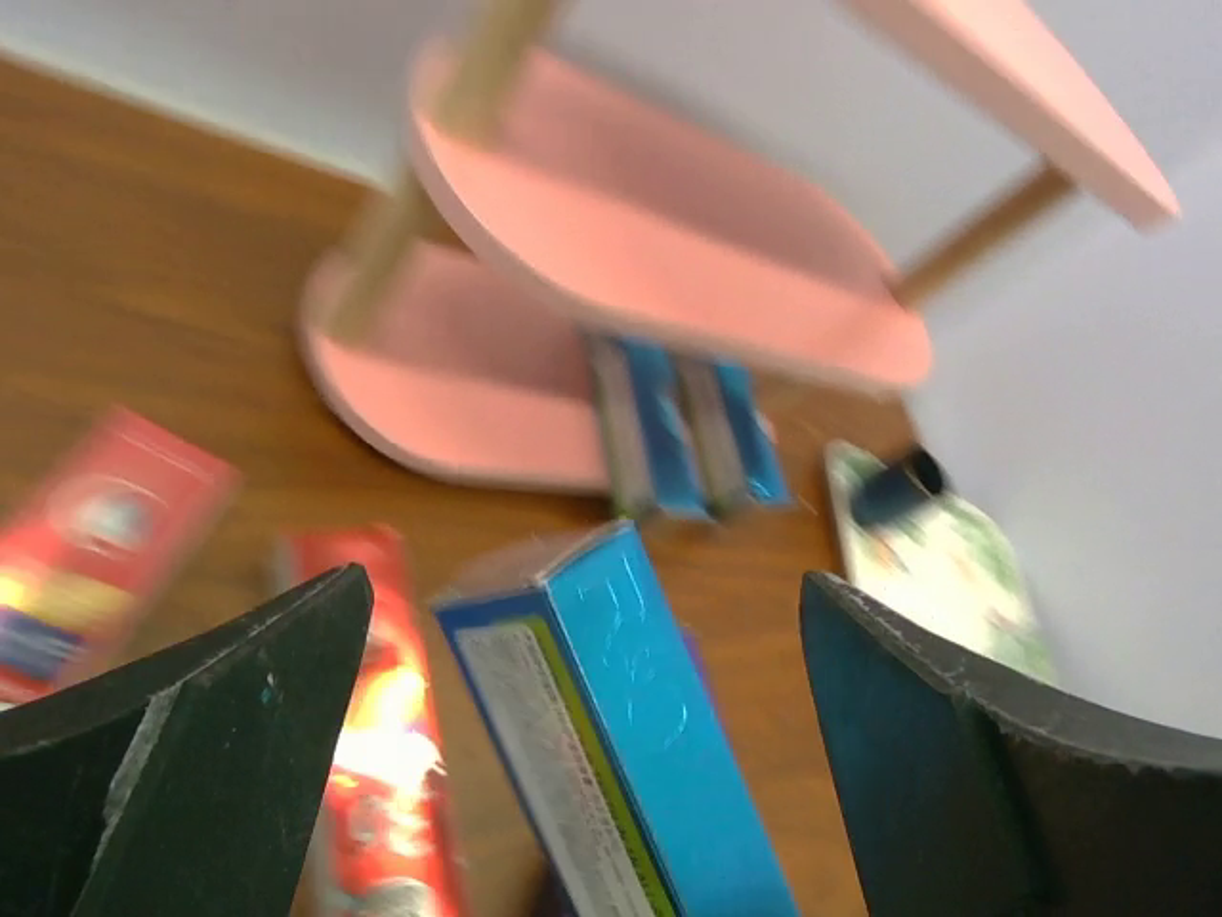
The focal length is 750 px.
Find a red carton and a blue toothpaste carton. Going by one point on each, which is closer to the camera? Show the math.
Red carton: at (134, 497), depth ≈ 33.0 cm
Blue toothpaste carton: at (562, 631), depth ≈ 18.4 cm
Comparison: 18.4 < 33.0
Closer to the camera: blue toothpaste carton
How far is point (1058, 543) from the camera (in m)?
0.82
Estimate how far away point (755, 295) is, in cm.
42.5
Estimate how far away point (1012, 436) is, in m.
0.88
